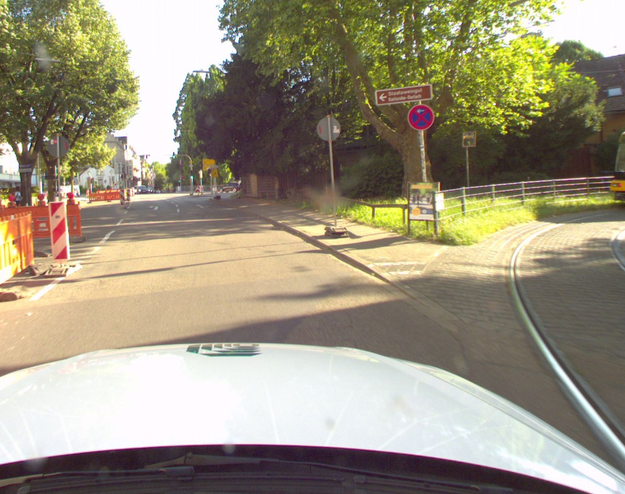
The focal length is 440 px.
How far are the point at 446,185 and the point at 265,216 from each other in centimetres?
1179

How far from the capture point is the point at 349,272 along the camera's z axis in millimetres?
7080

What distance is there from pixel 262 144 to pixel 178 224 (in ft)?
46.3

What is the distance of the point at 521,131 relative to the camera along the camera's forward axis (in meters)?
24.0

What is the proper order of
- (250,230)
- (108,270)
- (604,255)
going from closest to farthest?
1. (108,270)
2. (604,255)
3. (250,230)

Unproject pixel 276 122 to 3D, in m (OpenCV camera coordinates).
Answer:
(-2.37, -7.72, 27.51)

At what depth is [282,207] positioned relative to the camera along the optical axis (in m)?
21.8

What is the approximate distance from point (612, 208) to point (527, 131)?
972 centimetres

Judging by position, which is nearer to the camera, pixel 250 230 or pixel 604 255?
pixel 604 255

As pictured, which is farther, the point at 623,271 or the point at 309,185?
the point at 309,185

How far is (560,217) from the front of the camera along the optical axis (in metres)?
15.2

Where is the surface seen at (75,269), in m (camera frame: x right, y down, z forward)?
(-4.27, 0.46, 7.46)

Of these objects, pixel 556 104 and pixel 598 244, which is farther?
pixel 556 104

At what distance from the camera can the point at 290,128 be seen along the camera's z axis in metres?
30.7

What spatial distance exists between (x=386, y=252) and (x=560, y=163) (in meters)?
23.3

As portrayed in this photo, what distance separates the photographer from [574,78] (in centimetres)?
3036

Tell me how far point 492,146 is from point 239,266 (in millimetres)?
22116

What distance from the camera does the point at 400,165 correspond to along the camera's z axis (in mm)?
24671

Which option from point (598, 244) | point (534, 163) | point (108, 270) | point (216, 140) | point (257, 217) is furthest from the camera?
point (216, 140)

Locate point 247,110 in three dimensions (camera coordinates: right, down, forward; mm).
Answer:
(-4069, -8247, 26382)

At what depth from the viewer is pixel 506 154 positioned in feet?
89.2

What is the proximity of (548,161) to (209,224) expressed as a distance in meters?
20.3

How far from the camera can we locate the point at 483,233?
11.3m
